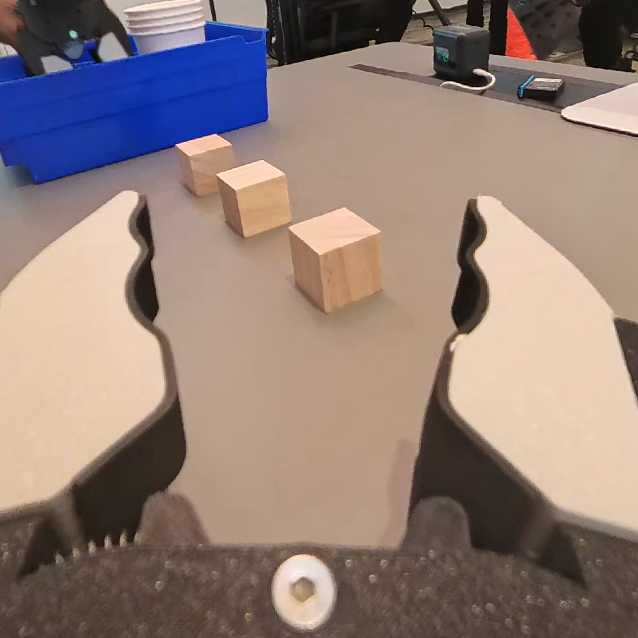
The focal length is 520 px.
Please determine how far apart the spot at pixel (551, 485) and the spot at pixel (4, 86) are.
[A] 963 mm
[B] 523 mm
B
If I'm looking through this camera, how far away is the spot at pixel (551, 485)?
[A] 187 mm
[B] 95 mm
[C] 133 mm
[D] 68 mm
D
i need the depth for the spot at pixel (625, 308)
[A] 192 mm
[B] 268 mm
[C] 98 mm
[D] 137 mm
B
Please compute the straight-line distance between the spot at pixel (466, 135) and the spot at pixel (625, 308).
[A] 486 mm
[B] 276 mm
B
Which sits in front relative to the camera, the spot at pixel (460, 316) or the spot at pixel (466, 135)?
[A] the spot at pixel (460, 316)
[B] the spot at pixel (466, 135)
A
Give the depth of the spot at pixel (86, 203) relative to the camera.
[A] 860 mm
[B] 446 mm
B
What depth does the camera see the spot at pixel (107, 268) at?
[A] 54 mm
[B] 168 mm
[C] 95 mm
[D] 31 mm
C
